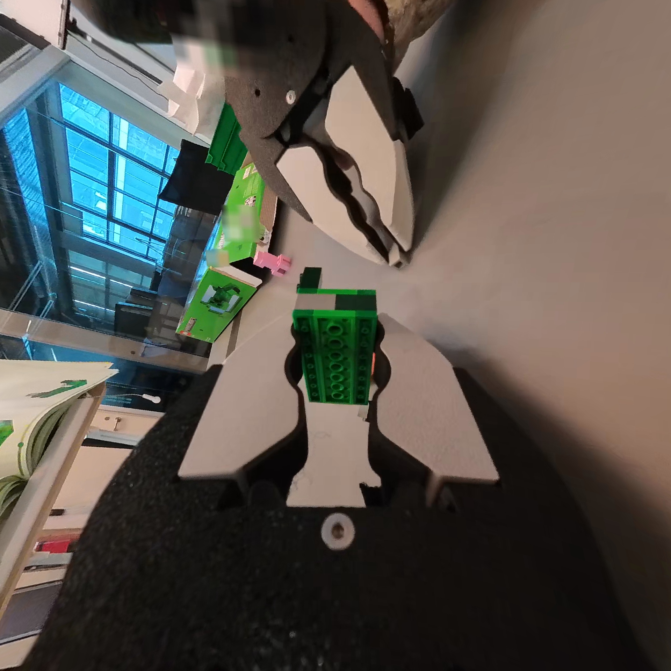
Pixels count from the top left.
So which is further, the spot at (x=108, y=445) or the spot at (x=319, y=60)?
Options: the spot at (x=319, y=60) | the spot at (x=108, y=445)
the spot at (x=108, y=445)
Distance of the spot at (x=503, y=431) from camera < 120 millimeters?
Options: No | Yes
Yes
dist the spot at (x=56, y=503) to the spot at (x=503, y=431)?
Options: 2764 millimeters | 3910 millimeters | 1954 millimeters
3910 millimeters
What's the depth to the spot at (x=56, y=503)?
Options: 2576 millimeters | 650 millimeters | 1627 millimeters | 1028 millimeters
2576 millimeters
